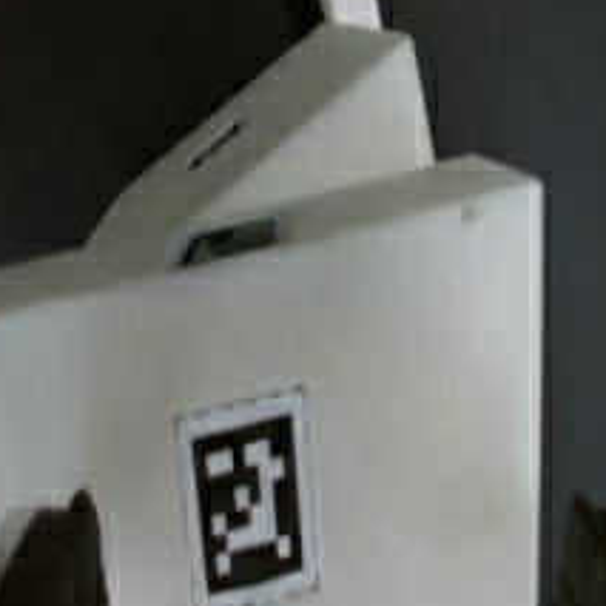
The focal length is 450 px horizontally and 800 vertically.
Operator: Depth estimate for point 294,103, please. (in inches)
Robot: Point 294,103 sits about 5.1 in away.
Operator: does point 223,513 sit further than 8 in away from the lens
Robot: No.
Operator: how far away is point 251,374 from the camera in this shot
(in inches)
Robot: The camera is 3.5 in from point 251,374.
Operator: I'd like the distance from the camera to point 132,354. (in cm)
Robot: Close to 8.5 cm.
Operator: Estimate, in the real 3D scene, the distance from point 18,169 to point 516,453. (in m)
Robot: Roughly 0.244 m.
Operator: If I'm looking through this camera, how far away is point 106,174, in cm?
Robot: I'd estimate 24.0 cm.
